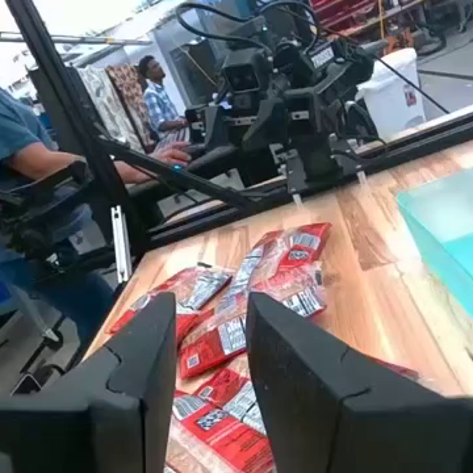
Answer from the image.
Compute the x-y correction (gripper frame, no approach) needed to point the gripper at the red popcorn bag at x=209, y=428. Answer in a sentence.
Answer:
It's 14 mm right and 177 mm down in the gripper's frame.
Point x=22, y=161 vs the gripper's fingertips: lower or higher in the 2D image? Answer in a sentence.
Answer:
In the 2D image, point x=22, y=161 appears higher than the gripper's fingertips.
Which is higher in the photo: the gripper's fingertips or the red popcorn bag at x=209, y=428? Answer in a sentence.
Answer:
In the photo, the gripper's fingertips appear higher than the red popcorn bag at x=209, y=428.
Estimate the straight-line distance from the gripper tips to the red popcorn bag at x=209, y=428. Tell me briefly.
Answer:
My estimate: 228 mm.
